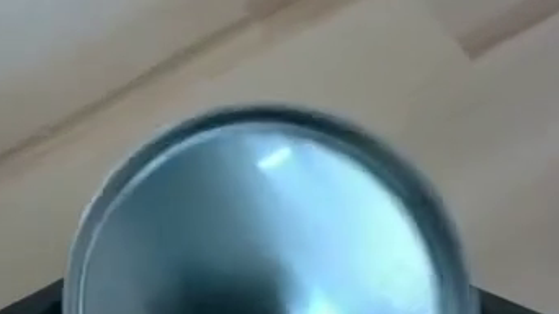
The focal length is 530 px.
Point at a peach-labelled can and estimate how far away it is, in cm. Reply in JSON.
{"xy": [265, 295], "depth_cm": 9.2}
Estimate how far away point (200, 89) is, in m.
0.204
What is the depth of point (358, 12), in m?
0.212
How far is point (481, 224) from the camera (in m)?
0.193
